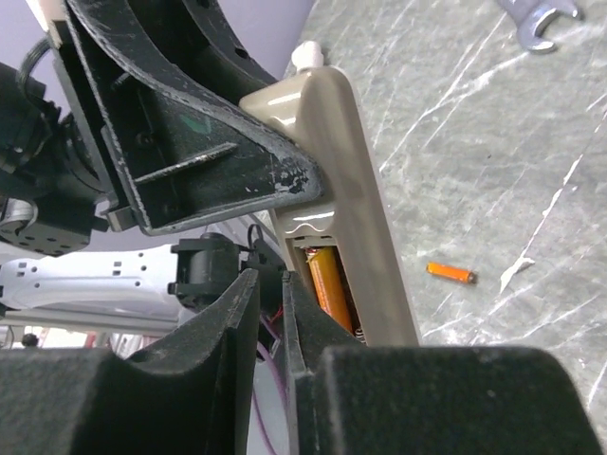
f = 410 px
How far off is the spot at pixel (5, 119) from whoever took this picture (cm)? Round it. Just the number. 20
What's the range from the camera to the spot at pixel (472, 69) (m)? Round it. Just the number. 0.40
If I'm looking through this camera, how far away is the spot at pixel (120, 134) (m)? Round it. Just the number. 0.16
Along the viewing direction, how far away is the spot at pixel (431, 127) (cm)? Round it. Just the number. 42
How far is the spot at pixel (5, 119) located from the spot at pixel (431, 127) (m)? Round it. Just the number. 0.36
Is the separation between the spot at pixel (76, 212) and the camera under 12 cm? No.
